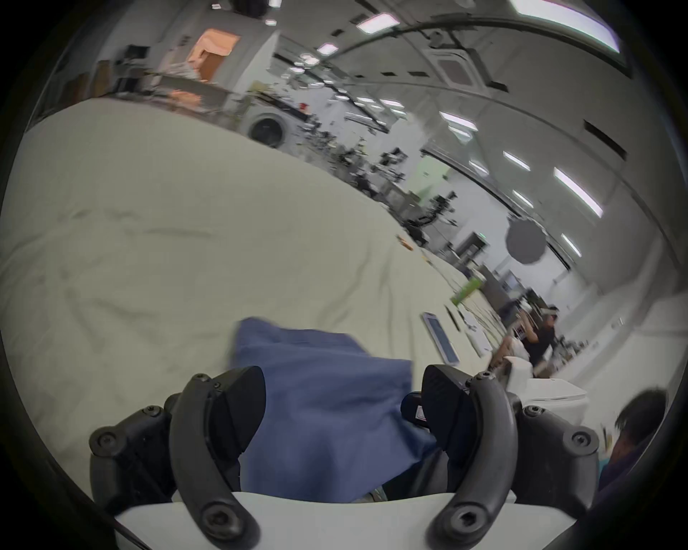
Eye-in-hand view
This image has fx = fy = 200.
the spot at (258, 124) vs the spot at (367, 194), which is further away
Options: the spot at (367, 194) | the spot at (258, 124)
the spot at (367, 194)
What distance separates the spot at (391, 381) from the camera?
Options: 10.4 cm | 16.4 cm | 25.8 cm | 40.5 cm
25.8 cm
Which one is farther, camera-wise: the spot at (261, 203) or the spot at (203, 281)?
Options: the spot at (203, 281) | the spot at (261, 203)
the spot at (261, 203)
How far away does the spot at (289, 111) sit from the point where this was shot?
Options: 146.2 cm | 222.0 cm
146.2 cm
